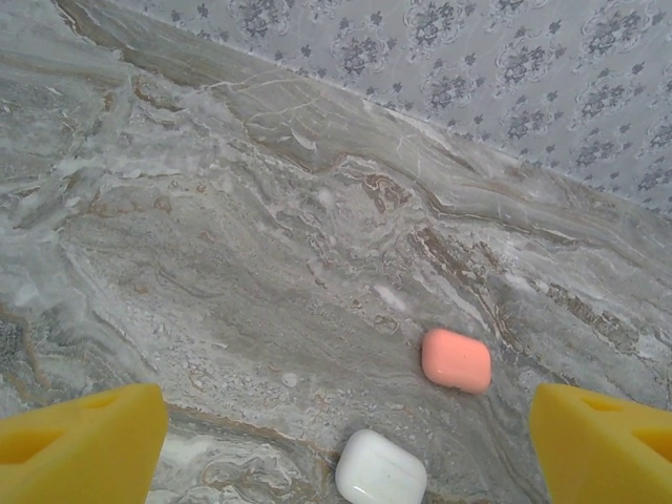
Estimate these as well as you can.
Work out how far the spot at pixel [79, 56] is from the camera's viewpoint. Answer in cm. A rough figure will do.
Roughly 36 centimetres.
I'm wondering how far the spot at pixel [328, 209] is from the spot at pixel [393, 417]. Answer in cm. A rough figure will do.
Roughly 18 centimetres.
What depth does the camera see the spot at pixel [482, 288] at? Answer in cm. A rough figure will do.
Roughly 40 centimetres.
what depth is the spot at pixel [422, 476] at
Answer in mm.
Roughly 271 millimetres.
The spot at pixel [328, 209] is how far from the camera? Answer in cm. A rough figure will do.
Roughly 38 centimetres.
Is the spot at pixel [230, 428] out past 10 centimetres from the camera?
Yes.
